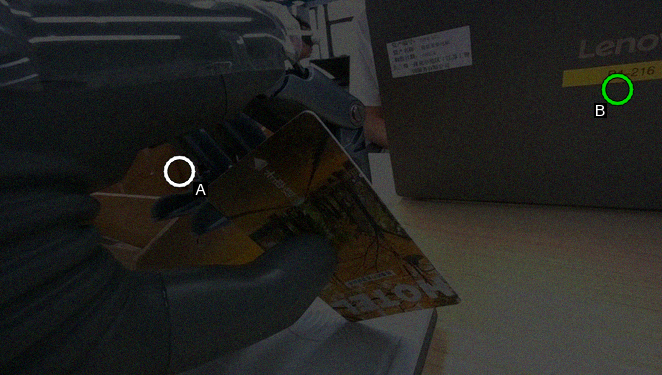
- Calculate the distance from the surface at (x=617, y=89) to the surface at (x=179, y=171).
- 11 inches
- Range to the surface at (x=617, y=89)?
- 8 inches
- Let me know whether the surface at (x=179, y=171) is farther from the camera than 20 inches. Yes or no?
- no
